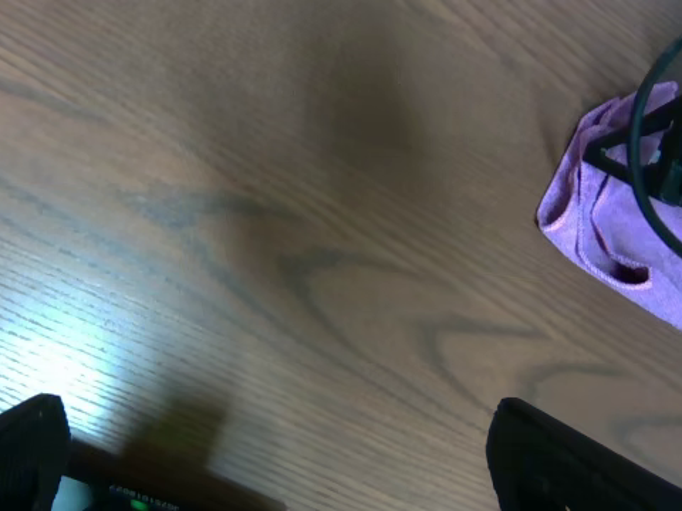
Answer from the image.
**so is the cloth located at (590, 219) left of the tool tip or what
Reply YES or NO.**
NO.

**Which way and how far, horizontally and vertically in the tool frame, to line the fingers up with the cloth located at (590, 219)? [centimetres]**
right by 25.2, down by 6.1

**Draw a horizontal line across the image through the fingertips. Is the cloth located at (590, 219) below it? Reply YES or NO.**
NO.

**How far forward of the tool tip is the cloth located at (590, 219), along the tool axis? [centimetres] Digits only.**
26.9

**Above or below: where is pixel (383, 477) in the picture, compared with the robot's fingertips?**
Below.

